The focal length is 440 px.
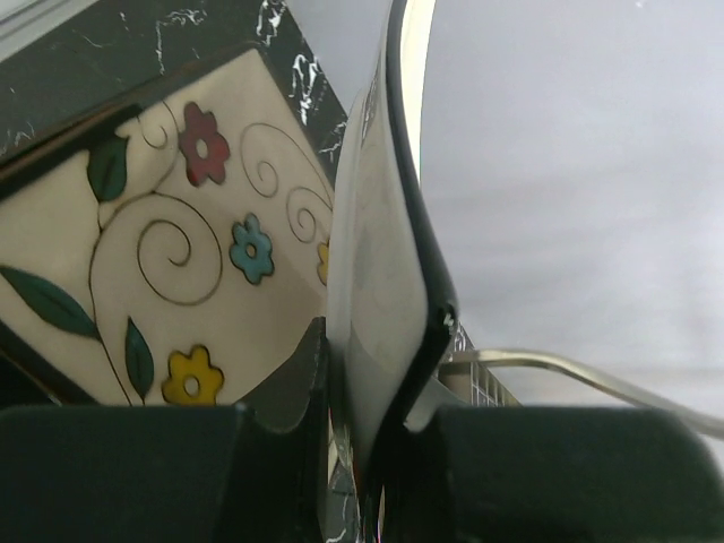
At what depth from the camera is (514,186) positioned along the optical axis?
43.0 centimetres

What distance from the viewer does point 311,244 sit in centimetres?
29.0

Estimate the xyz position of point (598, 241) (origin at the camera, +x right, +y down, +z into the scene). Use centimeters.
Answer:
(24.6, -3.6, 45.7)

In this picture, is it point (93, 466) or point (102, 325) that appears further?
point (102, 325)

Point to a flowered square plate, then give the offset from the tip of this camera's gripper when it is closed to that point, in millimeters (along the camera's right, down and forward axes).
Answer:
(170, 260), offset (-82, -26, 40)

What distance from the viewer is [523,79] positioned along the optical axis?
1.150 ft

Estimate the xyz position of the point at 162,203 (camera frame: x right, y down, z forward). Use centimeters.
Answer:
(-8.7, -3.1, 18.9)

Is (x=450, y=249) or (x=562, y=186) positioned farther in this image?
(x=450, y=249)

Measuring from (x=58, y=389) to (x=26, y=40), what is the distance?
0.141 metres

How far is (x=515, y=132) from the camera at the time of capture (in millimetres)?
387

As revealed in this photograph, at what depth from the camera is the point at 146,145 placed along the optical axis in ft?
0.594

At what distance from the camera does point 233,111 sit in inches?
9.31

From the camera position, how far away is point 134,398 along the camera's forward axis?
15.9 centimetres

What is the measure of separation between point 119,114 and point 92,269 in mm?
61

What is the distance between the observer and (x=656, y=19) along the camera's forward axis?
29.9cm

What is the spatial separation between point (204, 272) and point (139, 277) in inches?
1.37

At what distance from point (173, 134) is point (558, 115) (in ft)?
1.014

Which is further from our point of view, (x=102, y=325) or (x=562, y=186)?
(x=562, y=186)
